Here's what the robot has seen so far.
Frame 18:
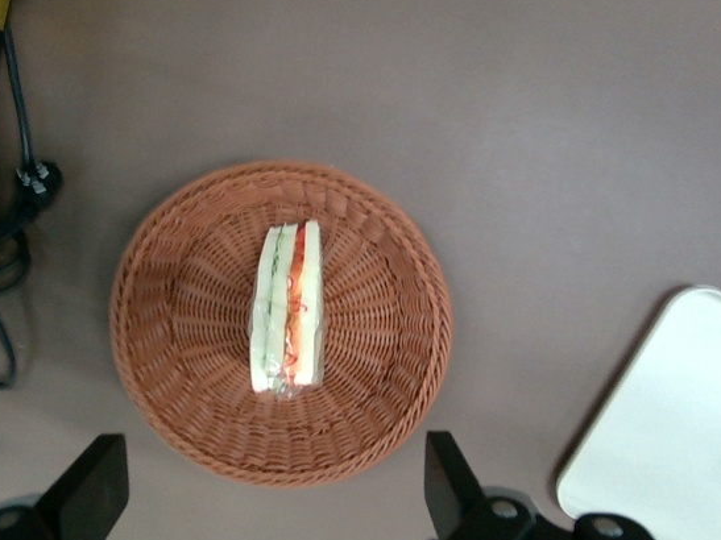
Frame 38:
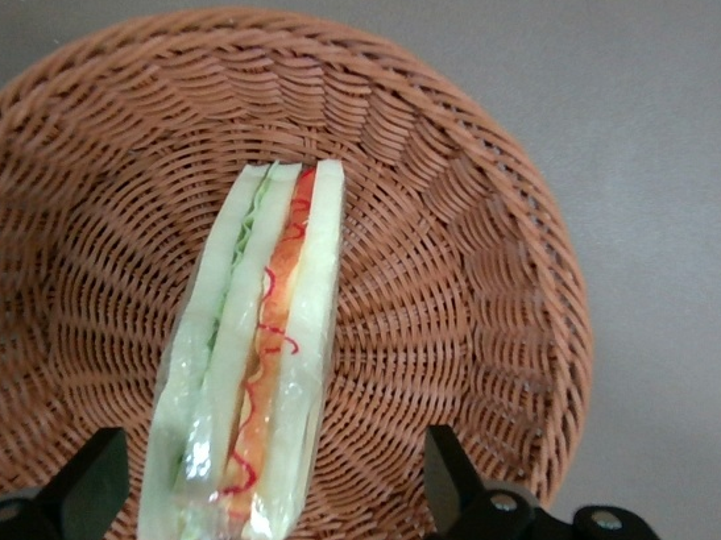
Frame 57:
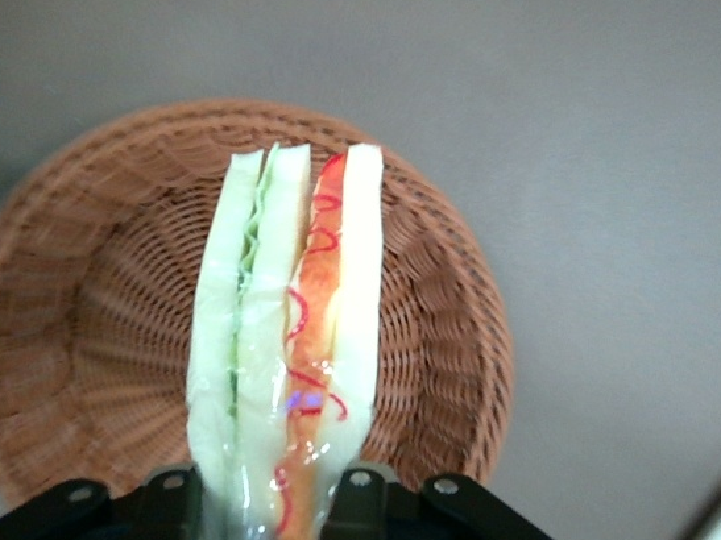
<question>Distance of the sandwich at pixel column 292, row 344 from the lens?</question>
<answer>132 millimeters</answer>
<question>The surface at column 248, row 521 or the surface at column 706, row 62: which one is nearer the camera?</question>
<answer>the surface at column 248, row 521</answer>
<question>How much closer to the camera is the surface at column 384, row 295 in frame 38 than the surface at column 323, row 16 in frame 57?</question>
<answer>45 millimeters</answer>
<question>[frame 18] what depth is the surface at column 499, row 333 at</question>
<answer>500 millimeters</answer>
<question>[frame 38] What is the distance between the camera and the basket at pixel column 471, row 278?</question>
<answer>245 millimeters</answer>
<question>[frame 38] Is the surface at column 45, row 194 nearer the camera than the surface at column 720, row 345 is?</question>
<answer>yes</answer>
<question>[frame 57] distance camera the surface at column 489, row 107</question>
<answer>302 millimeters</answer>
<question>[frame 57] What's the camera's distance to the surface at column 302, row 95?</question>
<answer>297 millimeters</answer>
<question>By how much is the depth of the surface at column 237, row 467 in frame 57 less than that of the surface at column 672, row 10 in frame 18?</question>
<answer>329 millimeters</answer>
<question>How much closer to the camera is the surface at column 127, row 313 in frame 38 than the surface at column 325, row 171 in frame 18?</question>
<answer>160 millimeters</answer>
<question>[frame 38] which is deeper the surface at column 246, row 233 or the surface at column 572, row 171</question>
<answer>the surface at column 572, row 171</answer>
